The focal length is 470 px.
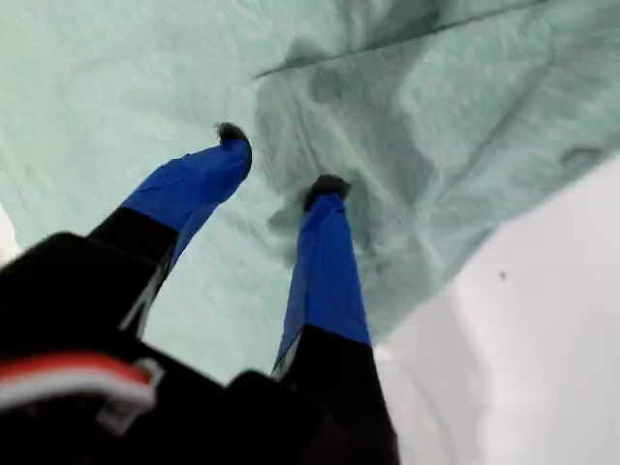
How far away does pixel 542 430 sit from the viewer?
0.764 ft

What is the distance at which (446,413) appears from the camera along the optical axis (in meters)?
0.254

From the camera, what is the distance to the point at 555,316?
21.3 centimetres

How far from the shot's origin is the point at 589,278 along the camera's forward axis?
20.4 centimetres

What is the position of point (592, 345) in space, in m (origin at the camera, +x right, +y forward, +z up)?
(0.125, 0.211, -0.050)

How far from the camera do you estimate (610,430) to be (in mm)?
218

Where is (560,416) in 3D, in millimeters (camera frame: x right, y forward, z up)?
(119, 226, -86)

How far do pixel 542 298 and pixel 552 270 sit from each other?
1.4cm

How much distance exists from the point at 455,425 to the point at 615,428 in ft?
0.241

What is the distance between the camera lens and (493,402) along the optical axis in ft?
0.778

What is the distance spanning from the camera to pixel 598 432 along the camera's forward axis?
0.724 feet

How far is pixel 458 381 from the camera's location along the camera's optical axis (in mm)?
240

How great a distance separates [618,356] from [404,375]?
98 millimetres

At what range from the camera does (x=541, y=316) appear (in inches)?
8.49

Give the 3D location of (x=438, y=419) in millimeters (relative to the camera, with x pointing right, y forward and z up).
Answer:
(71, 259, -102)
